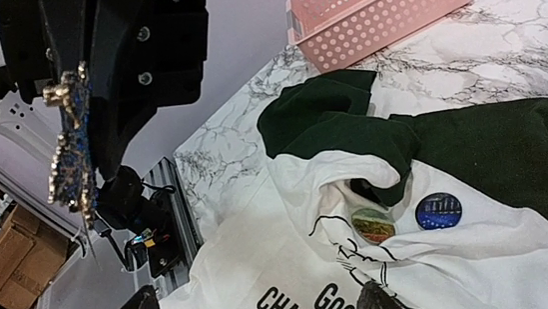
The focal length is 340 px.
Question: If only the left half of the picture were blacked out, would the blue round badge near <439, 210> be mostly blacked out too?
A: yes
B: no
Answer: B: no

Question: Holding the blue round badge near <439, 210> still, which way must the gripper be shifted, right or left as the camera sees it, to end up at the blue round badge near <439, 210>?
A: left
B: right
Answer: B: right

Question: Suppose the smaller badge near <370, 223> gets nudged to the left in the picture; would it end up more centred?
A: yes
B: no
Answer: A: yes

